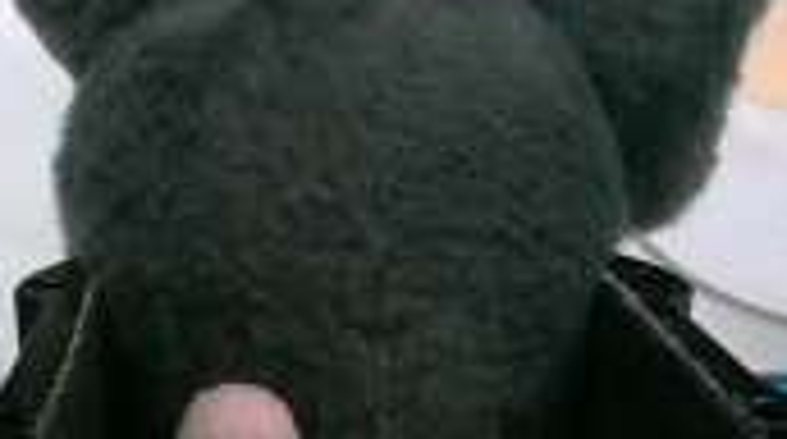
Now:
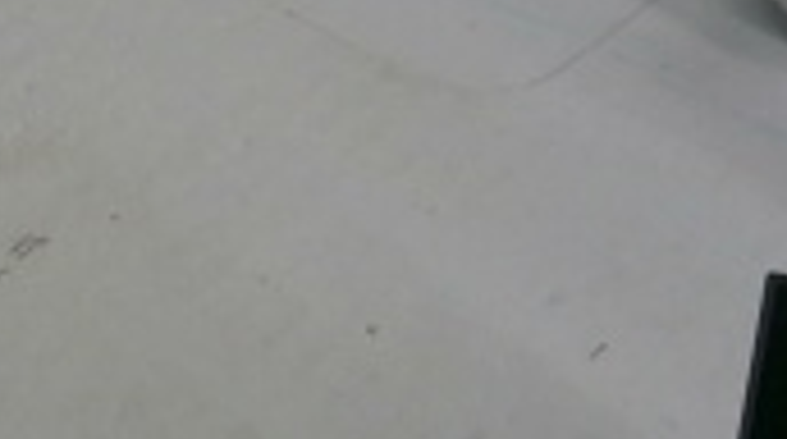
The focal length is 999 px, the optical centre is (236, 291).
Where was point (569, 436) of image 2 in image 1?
out of view
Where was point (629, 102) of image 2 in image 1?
out of view
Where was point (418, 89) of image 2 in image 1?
out of view
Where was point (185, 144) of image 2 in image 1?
out of view
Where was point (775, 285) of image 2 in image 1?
on the gripper
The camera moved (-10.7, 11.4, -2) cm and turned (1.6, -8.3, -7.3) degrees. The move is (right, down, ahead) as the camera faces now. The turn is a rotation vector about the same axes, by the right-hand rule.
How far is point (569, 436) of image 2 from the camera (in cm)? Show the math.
In image 1: out of view, so can't triangulate
Depth by eye ≈ 17.7 cm
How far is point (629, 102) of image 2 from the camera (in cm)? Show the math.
In image 1: out of view, so can't triangulate
Depth by eye ≈ 23.5 cm
